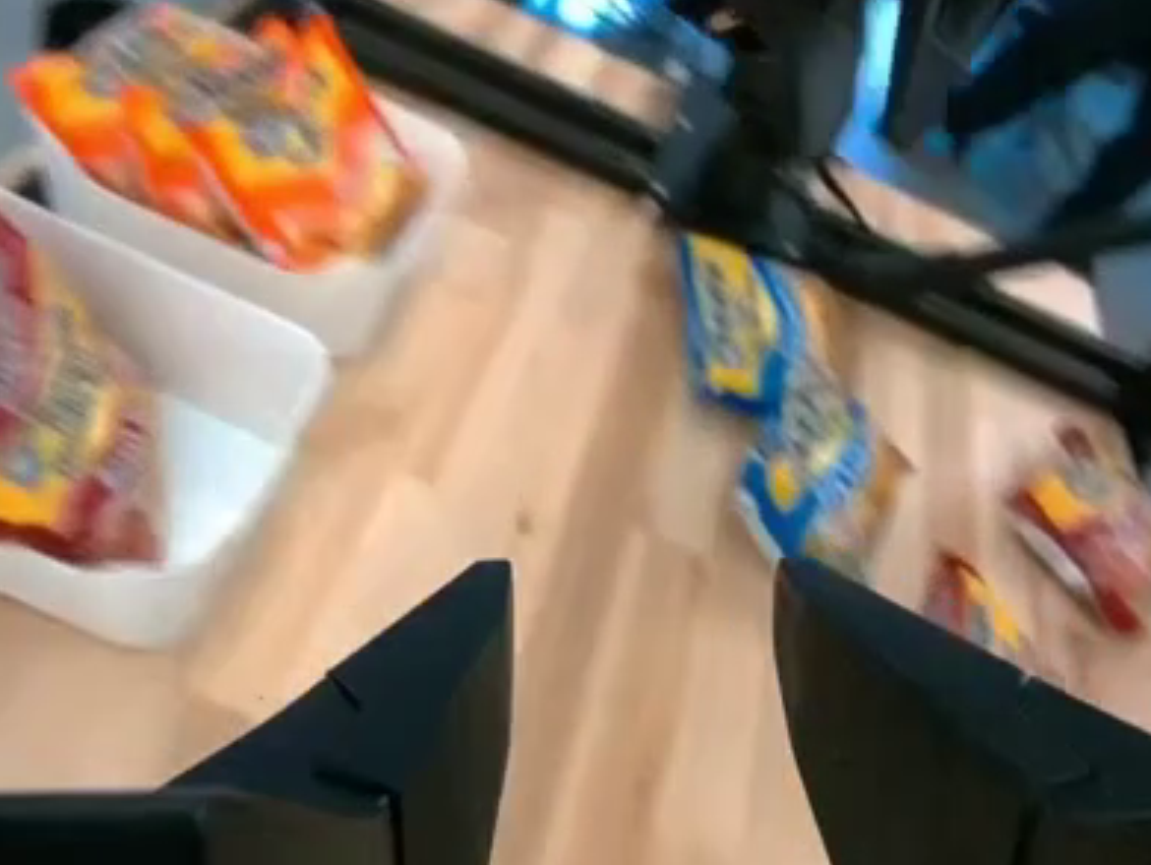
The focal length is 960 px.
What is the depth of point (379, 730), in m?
0.066
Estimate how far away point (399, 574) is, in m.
0.459
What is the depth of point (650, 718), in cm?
45.5
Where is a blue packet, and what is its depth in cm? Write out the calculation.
Position in the image: (754, 329)
Edges: (684, 327), (817, 317)
Size in pixels = √((817 − 684)² + (327 − 317)²) = 133 px
True size ≈ 9.0 cm
Distance = focal length × true size / size in pixels = 960 × 9.0 / 133 = 65.0 cm
